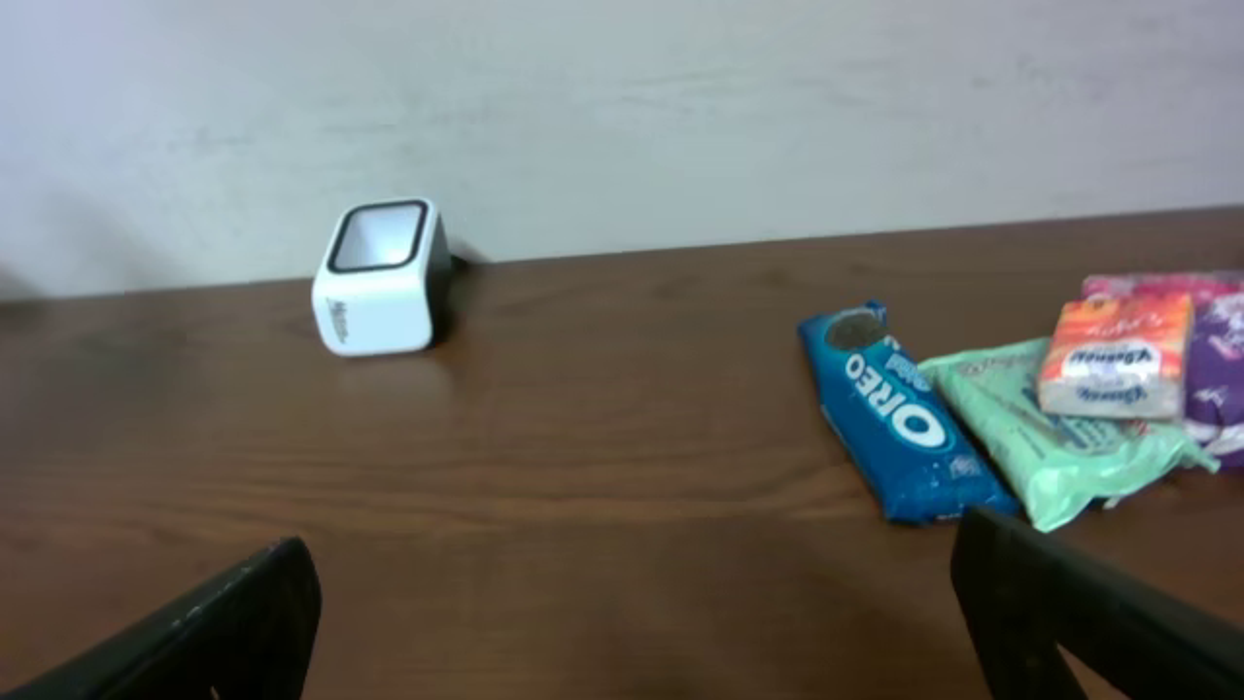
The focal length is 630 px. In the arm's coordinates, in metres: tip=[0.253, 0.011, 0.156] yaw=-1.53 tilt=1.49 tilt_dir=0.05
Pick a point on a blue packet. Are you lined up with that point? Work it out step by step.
Blue packet: pixel (930, 477)
Spot straight below the gripper: below the picture
Error right in the picture: about 0.135 m
Error up in the picture: about 0.162 m
Picture right, in the arm's axes = (cos(yaw), sin(yaw)) = (cos(-1.53), sin(-1.53)) = (0.041, -0.999)
Picture up, in the arm's axes = (-sin(yaw), cos(yaw)) = (0.999, 0.041)
Move = error right * picture right + error up * picture up = 0.135 * (0.041, -0.999) + 0.162 * (0.999, 0.041) = (0.167, -0.128) m
Goal = tip + move = (0.253, 0.011) + (0.167, -0.128) = (0.420, -0.117) m
Distance to move = sqrt(0.167^2 + (-0.128)^2) = 0.210 m
Lined up (within 0.02 m)? 0.210 >= 0.02, so no
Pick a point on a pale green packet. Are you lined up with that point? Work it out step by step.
Pale green packet: pixel (1073, 459)
Spot straight below the gripper: below the picture
Error right in the picture: about 0.198 m
Error up in the picture: about 0.159 m
Picture right, in the arm's axes = (cos(yaw), sin(yaw)) = (cos(-1.53), sin(-1.53)) = (0.041, -0.999)
Picture up, in the arm's axes = (-sin(yaw), cos(yaw)) = (0.999, 0.041)
Move = error right * picture right + error up * picture up = 0.198 * (0.041, -0.999) + 0.159 * (0.999, 0.041) = (0.167, -0.191) m
Goal = tip + move = (0.253, 0.011) + (0.167, -0.191) = (0.420, -0.180) m
Distance to move = sqrt(0.167^2 + (-0.191)^2) = 0.254 m
Lined up (within 0.02 m)? 0.254 >= 0.02, so no
